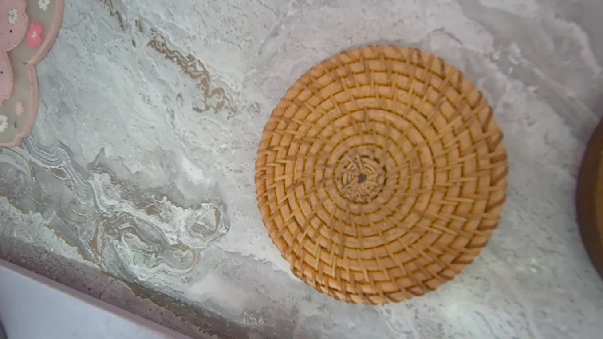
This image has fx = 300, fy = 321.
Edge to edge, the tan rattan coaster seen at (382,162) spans 4.1 in.
